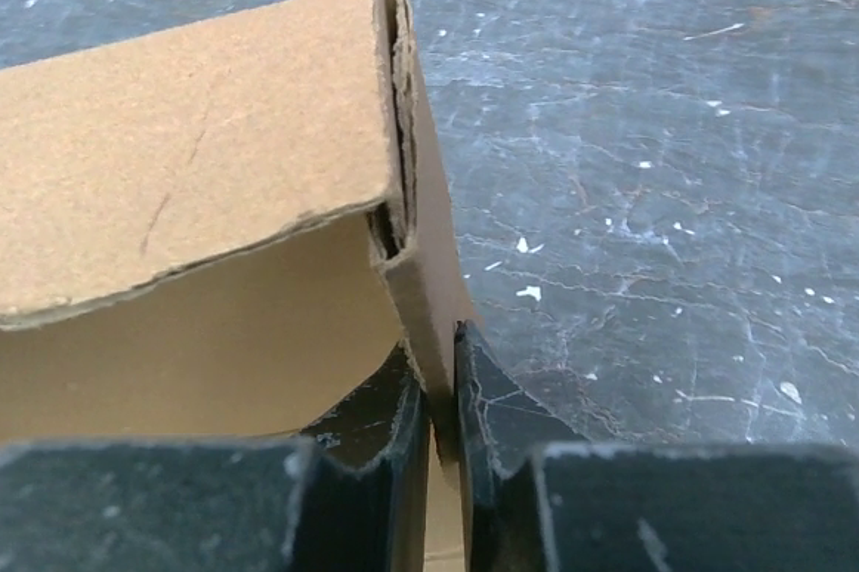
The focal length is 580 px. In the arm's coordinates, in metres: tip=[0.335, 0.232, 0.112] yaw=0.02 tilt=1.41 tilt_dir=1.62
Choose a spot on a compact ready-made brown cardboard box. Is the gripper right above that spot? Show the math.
Compact ready-made brown cardboard box: pixel (215, 237)
Going straight down, the gripper lands at: (442, 334)
Gap right in the picture: about -0.015 m
Gap up in the picture: about -0.022 m (measured in the arm's xy plane; from this camera angle, the point appears above the landing spot)
Picture right, in the arm's axes = (cos(yaw), sin(yaw)) = (cos(0.02), sin(0.02)) = (1.000, 0.020)
Picture up, in the arm's axes = (-sin(yaw), cos(yaw)) = (-0.020, 1.000)
Move = gap right * picture right + gap up * picture up = -0.015 * (1.000, 0.020) + (-0.022) * (-0.020, 1.000) = (-0.015, -0.022) m
Target = tip + move = (0.335, 0.232) + (-0.015, -0.022) = (0.320, 0.210) m
Distance to move = sqrt((-0.015)^2 + (-0.022)^2) = 0.027 m
Lined up (within 0.02 m)? 0.027 >= 0.02, so no
